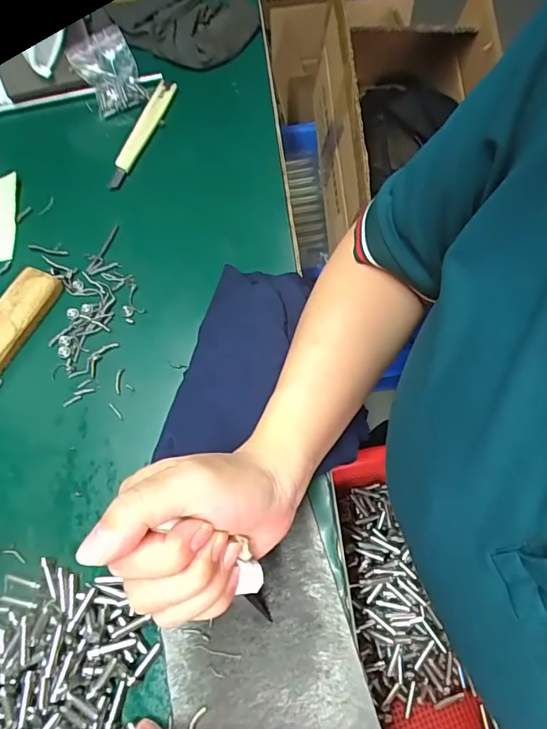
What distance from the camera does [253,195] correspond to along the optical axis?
0.457 meters

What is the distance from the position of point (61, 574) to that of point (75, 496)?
0.167 ft

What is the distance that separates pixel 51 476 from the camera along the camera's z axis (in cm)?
33.8

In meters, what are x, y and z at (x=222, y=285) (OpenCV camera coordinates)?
(-0.040, -0.062, 0.368)

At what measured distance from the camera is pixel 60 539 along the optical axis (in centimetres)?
31.8

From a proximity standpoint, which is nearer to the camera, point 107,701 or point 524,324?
point 524,324

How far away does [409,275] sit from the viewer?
314mm

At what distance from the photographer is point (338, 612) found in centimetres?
28.9

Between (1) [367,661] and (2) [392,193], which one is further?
(1) [367,661]

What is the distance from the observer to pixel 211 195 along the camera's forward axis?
454 mm

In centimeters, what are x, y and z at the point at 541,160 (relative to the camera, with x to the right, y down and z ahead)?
(10.3, -7.8, 18.1)

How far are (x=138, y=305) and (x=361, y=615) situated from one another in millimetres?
312

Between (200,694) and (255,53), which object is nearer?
(200,694)

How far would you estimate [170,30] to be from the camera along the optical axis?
53.6 cm

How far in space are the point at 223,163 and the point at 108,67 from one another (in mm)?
162

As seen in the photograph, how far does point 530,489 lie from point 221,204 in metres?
0.367

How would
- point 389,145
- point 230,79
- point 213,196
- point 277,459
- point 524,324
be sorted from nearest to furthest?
point 524,324, point 277,459, point 213,196, point 230,79, point 389,145

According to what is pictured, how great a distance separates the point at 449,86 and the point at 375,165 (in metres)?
0.170

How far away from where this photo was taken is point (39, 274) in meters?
0.392

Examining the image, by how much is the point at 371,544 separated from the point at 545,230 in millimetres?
301

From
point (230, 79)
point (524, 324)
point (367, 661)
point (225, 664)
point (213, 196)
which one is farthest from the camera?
point (230, 79)

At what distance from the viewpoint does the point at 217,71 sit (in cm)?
51.5

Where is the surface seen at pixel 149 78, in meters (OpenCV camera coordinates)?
(-0.135, -0.311, 0.513)
